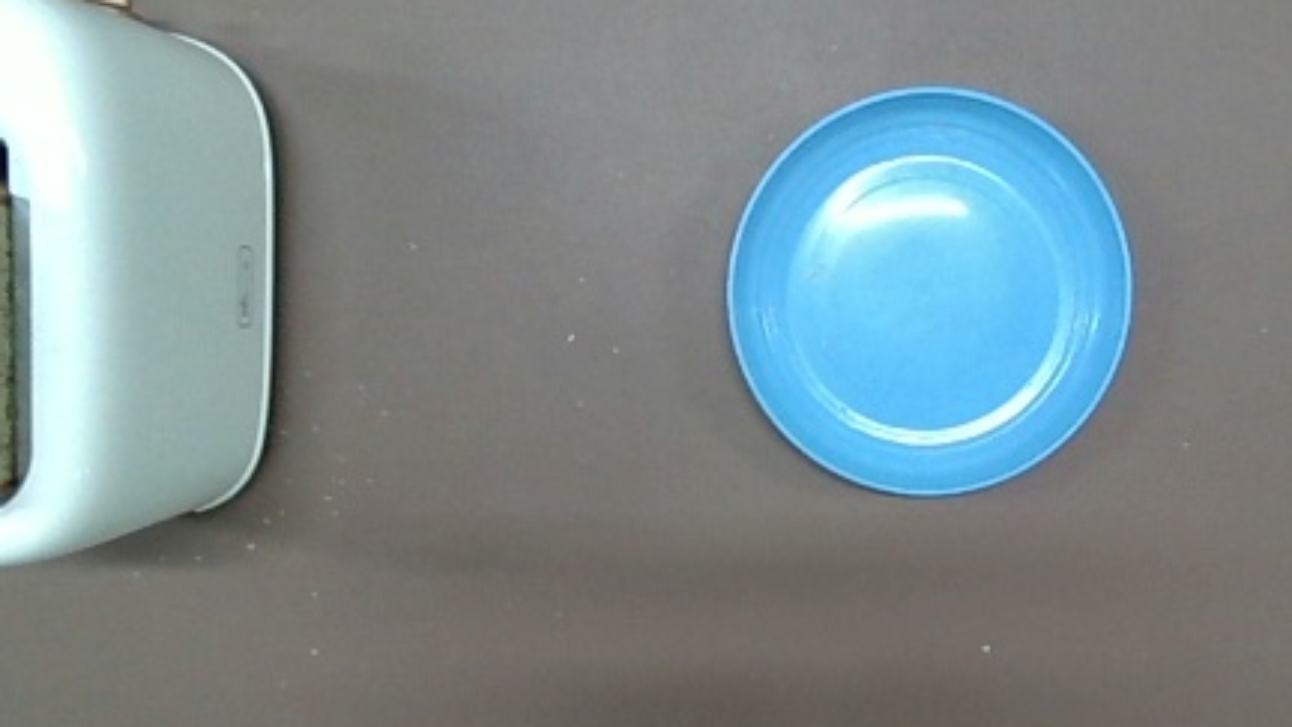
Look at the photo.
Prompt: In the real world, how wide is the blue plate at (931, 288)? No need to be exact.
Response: I'd say 20 cm.

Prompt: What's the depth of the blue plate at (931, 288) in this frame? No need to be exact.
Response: Roughly 59 cm.

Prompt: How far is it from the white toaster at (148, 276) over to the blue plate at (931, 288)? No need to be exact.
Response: Best guess: 35 cm.

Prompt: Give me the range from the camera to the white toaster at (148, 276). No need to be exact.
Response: Estimated at 46 cm.

